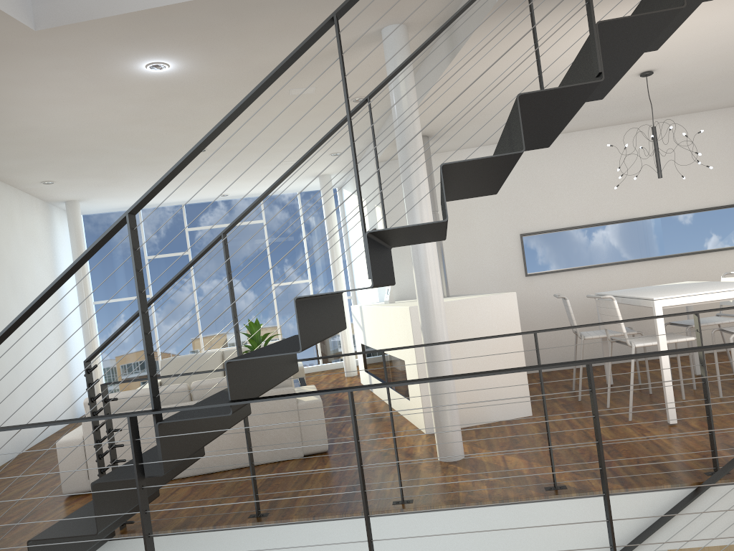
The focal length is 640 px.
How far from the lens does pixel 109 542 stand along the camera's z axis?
9.84 ft

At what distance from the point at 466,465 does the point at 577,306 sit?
308cm

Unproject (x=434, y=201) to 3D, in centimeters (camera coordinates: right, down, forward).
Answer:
(56, -75, 529)

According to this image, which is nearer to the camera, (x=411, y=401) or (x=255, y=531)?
(x=255, y=531)

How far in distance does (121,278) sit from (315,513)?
6.07 metres

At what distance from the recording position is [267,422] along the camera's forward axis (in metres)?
3.95

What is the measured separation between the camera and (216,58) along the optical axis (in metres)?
3.61

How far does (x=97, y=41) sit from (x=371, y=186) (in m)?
3.57

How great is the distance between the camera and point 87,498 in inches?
146

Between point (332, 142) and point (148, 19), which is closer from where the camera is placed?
point (148, 19)

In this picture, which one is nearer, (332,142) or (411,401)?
(411,401)

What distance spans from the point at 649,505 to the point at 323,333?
63.3 inches

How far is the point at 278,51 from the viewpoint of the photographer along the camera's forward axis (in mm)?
3622

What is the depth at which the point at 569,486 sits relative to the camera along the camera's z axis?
9.31 ft

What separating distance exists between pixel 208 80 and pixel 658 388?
3759mm

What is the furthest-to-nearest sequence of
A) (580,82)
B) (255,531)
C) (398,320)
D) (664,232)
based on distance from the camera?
(664,232), (398,320), (255,531), (580,82)

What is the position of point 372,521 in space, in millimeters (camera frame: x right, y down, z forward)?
(24, 1026, 2850)

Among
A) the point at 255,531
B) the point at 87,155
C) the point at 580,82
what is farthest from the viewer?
the point at 87,155

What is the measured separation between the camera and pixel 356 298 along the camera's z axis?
8.50 m

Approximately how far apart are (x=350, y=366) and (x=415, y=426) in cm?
312

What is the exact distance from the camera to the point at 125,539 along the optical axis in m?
3.00

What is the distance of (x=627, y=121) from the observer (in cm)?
581

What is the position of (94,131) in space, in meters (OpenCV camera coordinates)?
(-2.00, -1.18, 4.66)
